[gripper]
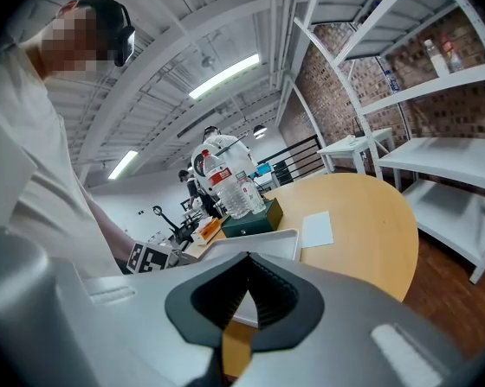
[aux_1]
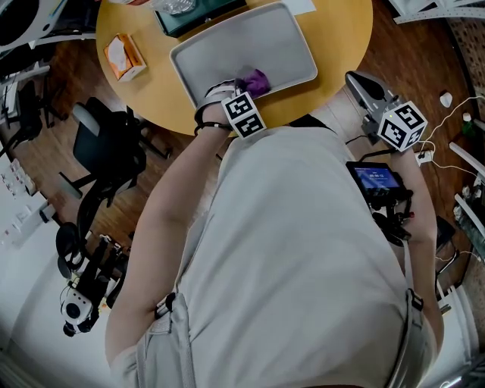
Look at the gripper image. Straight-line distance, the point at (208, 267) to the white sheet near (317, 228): 0.36 metres.
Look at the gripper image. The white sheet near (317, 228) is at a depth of 0.34 metres.
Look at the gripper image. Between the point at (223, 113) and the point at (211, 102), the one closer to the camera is the point at (211, 102).
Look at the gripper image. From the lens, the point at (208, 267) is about 0.08 metres away.
